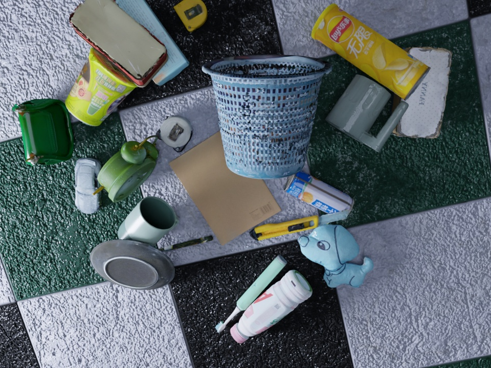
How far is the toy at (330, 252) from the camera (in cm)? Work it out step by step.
Endpoints: (315, 228), (359, 286)
True size ~ 15.2 cm
Apparent size = sqrt((359 - 315)**2 + (286 - 228)**2) = 73 px
Focal length ~ 470 px
Depth = focal length * true size / apparent size = 470 * 15.2 / 73 = 97.9 cm
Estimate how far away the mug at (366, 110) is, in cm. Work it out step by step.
Endpoints: (341, 95), (394, 129)
True size ~ 11.9 cm
Apparent size = sqrt((394 - 341)**2 + (129 - 95)**2) = 63 px
Depth = focal length * true size / apparent size = 470 * 11.9 / 63 = 88.8 cm
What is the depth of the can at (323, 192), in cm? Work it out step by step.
Endpoints: (288, 179), (350, 210)
True size ~ 14.0 cm
Apparent size = sqrt((350 - 288)**2 + (210 - 179)**2) = 69 px
Depth = focal length * true size / apparent size = 470 * 14.0 / 69 = 95.4 cm
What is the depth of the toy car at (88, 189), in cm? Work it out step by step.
Endpoints: (88, 158), (85, 213)
True size ~ 11.7 cm
Apparent size = sqrt((88 - 85)**2 + (213 - 158)**2) = 55 px
Depth = focal length * true size / apparent size = 470 * 11.7 / 55 = 100.0 cm
